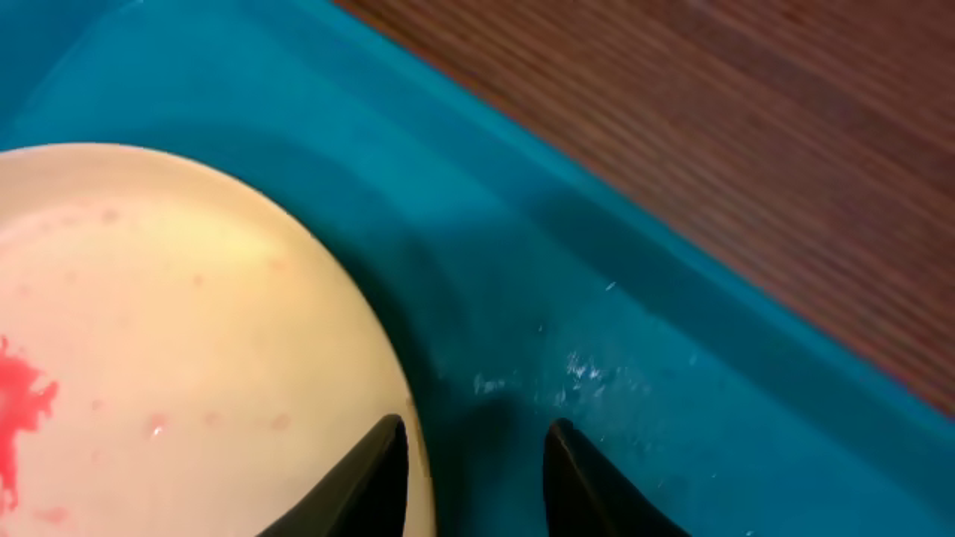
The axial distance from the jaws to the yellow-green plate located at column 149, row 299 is 49 millimeters.
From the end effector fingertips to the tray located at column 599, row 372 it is 48 millimeters.
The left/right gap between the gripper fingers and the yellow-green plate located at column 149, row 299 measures 93 millimeters to the left.
